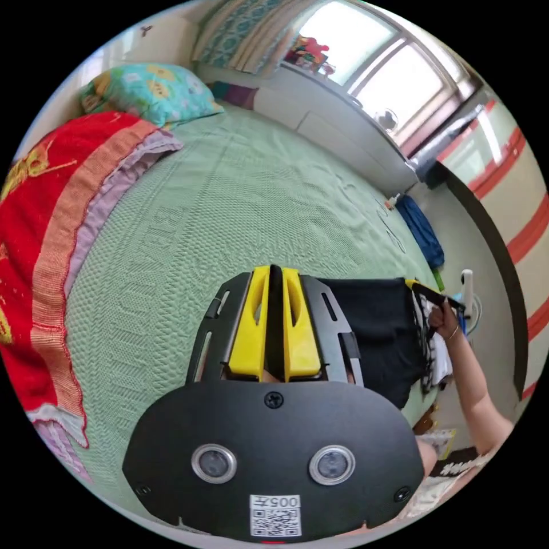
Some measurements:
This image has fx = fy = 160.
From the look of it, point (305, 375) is 6 centimeters from the camera.
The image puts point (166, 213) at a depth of 20 centimeters.
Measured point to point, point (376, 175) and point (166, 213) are 177 centimeters apart.
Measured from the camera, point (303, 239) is 31 centimeters away.
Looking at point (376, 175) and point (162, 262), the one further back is point (376, 175).
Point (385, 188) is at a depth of 131 centimeters.
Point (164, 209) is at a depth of 20 centimeters.
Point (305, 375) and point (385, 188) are 197 centimeters apart.
